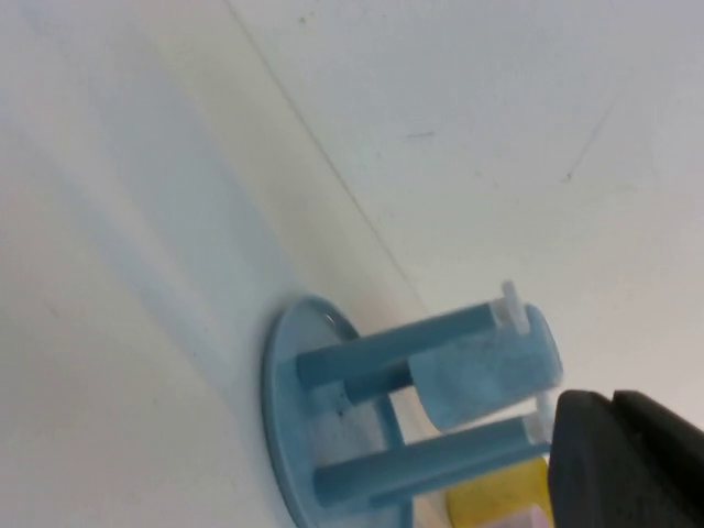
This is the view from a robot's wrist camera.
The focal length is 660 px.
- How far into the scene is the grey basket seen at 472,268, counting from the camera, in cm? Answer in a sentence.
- I can't tell, because I don't see any grey basket.
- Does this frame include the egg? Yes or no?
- no
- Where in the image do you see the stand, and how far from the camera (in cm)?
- 288,386, 40.4cm
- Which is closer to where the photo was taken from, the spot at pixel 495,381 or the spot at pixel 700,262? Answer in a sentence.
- For the spot at pixel 495,381 versus the spot at pixel 700,262, closer to the camera is the spot at pixel 495,381.
